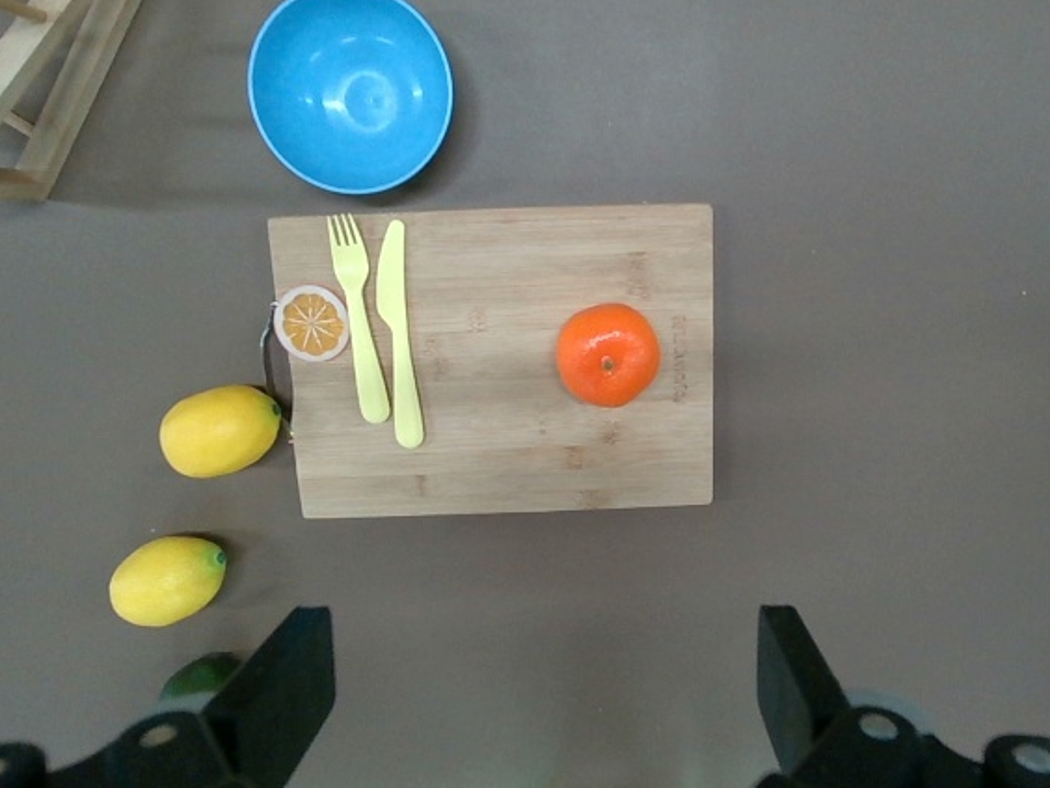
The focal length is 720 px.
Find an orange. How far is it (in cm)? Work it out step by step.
Location: (609, 349)
Endpoints: (558, 372), (656, 339)
Apparent size = sqrt((656 - 558)^2 + (372 - 339)^2) = 103 px
True size ≈ 7.2 cm
Distance from the camera = focal length * true size / apparent size = 720 * 7.2 / 103 = 50.3 cm
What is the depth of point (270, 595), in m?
0.595
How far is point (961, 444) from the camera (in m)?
0.591
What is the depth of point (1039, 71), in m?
0.538
